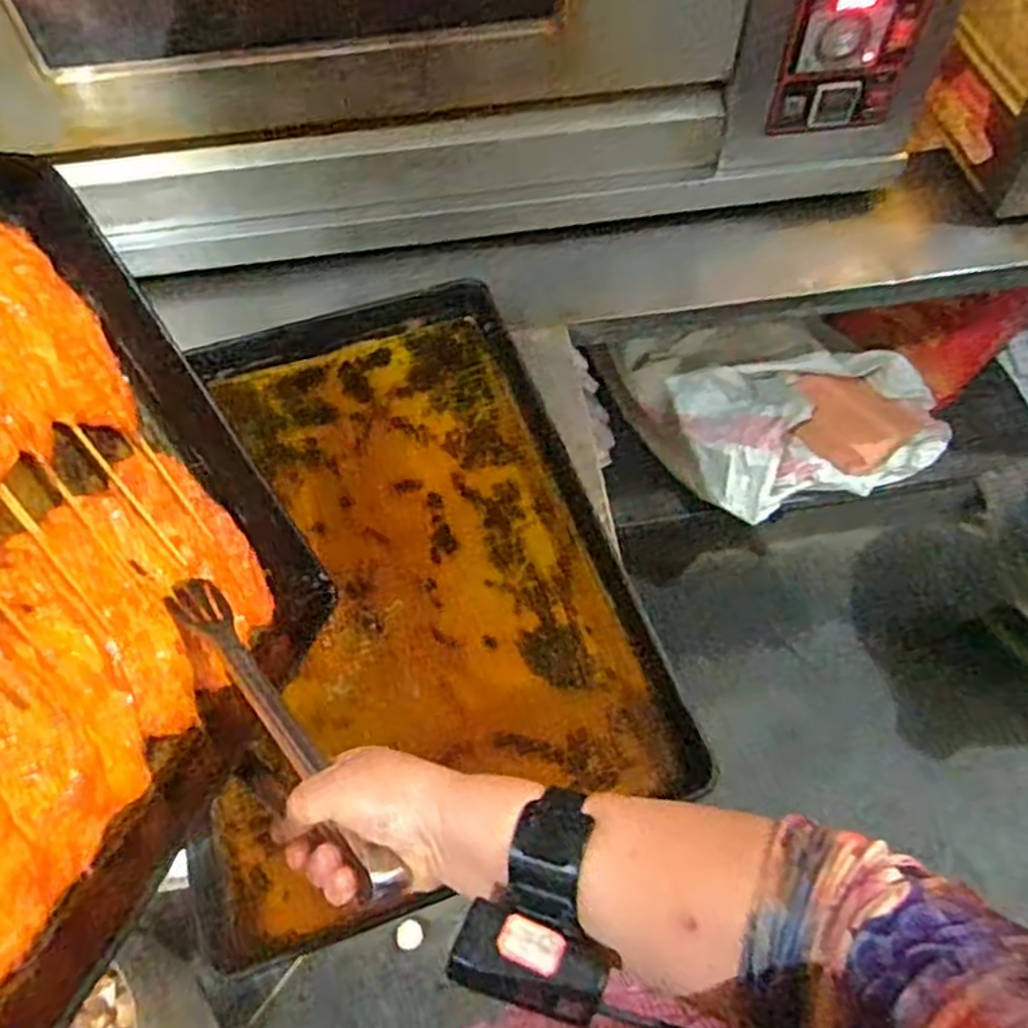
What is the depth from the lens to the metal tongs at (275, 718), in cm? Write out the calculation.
Edges: (182, 583), (400, 889)
True span across the view ~ 23.1 cm
Apparent span = sqrt((400 - 182)**2 + (889 - 583)**2) = 376 px
Focal length ~ 810 px
Distance from the camera = focal length * true span / apparent span = 810 * 23.1 / 376 = 49.8 cm
